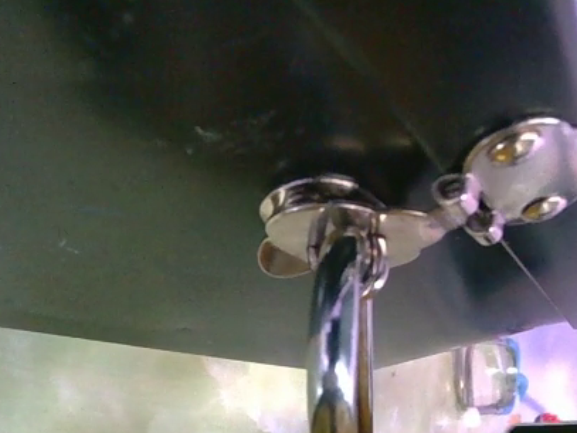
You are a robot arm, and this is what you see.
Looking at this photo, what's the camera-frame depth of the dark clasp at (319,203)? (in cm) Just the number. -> 7.1
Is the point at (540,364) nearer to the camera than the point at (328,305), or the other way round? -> point at (328,305)
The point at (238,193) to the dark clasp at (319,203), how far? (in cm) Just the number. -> 1.2
